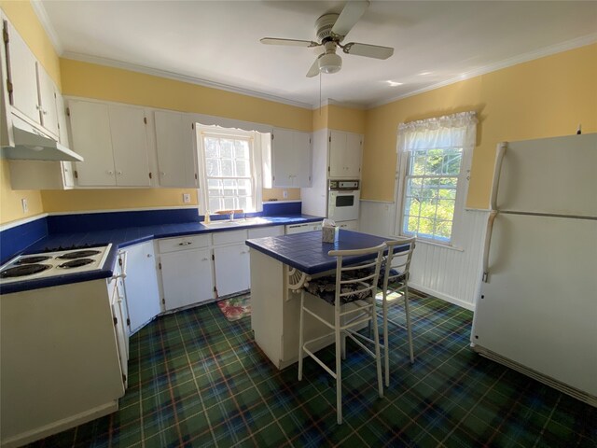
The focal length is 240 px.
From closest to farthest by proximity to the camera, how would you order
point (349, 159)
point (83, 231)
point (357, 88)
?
1. point (83, 231)
2. point (357, 88)
3. point (349, 159)

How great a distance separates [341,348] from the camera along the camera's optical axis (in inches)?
81.3

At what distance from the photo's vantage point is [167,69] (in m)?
2.62

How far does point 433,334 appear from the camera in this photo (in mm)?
2367

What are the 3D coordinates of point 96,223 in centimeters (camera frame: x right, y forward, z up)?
(-215, 261, 0)

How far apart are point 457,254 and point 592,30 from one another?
84.2 inches

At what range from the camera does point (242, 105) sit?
323 centimetres

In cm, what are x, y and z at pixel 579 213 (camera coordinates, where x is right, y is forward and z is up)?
(181, 158, 7)

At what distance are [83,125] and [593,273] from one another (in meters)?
4.19

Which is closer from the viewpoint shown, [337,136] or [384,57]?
[384,57]

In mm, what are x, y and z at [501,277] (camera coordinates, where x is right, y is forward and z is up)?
(1585, 1914, -419)

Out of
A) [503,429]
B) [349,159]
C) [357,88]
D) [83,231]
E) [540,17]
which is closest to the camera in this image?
[503,429]

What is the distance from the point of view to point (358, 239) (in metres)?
2.08

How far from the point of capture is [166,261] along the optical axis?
8.46 ft

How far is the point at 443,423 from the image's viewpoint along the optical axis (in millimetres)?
1494

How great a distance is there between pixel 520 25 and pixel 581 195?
1.35 metres

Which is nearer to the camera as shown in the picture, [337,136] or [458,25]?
[458,25]

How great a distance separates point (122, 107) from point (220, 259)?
185cm

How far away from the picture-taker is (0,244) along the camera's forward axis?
4.91ft

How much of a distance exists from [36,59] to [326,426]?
3.06 m

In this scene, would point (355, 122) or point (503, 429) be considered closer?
point (503, 429)

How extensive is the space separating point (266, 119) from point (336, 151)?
1112 millimetres

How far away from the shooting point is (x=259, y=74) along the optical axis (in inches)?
107
